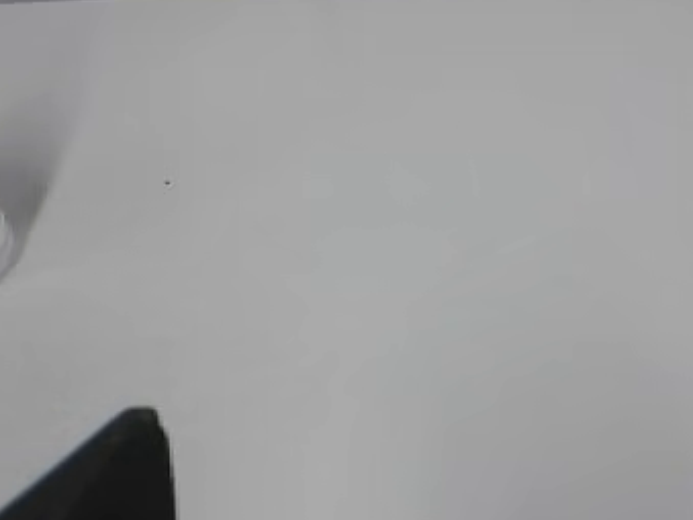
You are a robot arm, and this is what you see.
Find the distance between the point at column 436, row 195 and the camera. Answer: Around 52.8 centimetres.
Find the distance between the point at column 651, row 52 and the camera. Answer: Around 59.7 centimetres.
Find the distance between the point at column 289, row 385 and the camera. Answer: Around 45.1 centimetres.
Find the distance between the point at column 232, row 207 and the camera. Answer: Around 54.0 centimetres.
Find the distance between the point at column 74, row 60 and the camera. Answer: Around 66.0 centimetres.
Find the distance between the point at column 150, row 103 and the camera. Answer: Around 61.7 centimetres.
